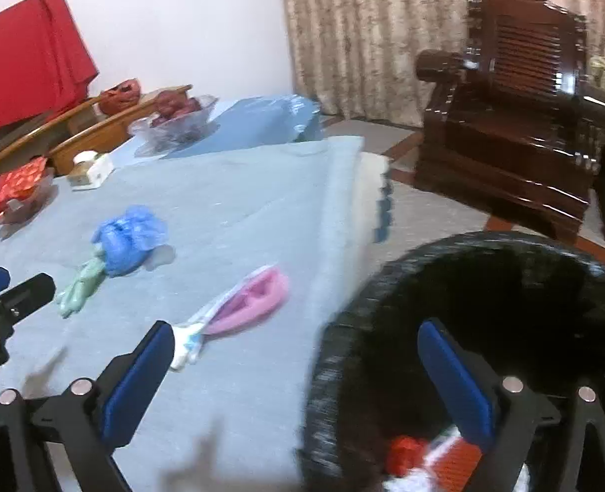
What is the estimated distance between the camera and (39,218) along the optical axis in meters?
0.562

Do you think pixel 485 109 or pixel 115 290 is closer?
pixel 115 290

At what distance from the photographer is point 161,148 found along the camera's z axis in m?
0.728

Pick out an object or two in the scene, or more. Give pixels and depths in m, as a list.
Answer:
- black bin [336, 373]: 0.190 m
- bag [130, 239]: 0.338 m

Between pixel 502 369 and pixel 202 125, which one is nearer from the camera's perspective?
pixel 502 369

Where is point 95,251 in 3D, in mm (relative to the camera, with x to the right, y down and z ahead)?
(-266, 10, 329)

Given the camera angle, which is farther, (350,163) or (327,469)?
(350,163)

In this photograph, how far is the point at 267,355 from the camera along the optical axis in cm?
23.7

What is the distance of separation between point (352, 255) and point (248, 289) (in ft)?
0.387

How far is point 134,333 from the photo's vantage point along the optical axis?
0.271 meters

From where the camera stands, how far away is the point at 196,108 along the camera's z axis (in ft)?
2.420

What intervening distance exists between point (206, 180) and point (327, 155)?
8.35 inches

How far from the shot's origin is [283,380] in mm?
217

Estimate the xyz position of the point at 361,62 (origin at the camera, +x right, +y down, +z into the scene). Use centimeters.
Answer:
(44.9, -135.9, 195.8)

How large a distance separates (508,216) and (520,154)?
29.7 centimetres

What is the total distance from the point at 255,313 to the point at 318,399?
0.101 metres

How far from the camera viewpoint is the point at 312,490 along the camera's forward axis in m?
0.137

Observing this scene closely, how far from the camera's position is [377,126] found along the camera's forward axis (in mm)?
2091
